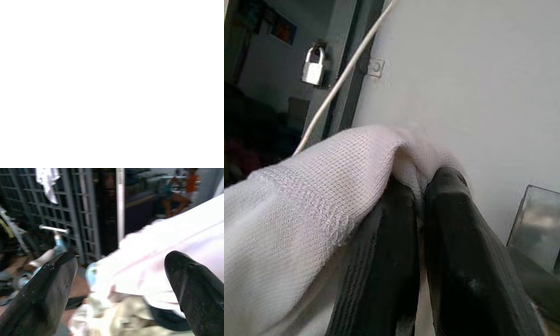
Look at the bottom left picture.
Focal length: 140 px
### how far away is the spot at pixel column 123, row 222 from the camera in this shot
107.2 centimeters

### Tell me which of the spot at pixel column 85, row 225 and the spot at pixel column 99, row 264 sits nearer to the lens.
the spot at pixel column 99, row 264

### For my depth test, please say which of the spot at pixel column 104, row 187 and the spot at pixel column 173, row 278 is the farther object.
the spot at pixel column 104, row 187

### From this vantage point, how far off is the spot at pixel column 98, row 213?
101.3 centimeters

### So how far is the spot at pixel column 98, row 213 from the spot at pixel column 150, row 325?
91.2 centimeters

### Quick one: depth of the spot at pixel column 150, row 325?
19.9 centimeters

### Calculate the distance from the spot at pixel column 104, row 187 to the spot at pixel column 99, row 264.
81.5 centimeters

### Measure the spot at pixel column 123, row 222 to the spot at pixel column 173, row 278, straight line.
101.0 centimeters

